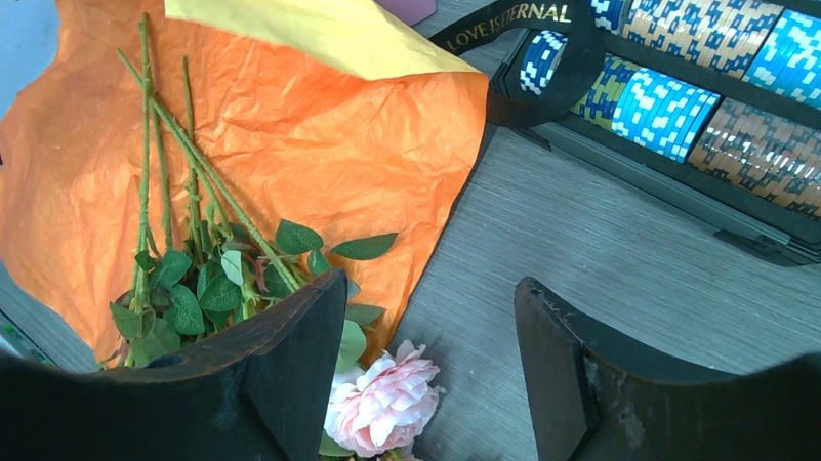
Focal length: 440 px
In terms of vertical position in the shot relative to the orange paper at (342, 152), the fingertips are further down.
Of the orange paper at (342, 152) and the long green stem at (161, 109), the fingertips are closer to the orange paper.
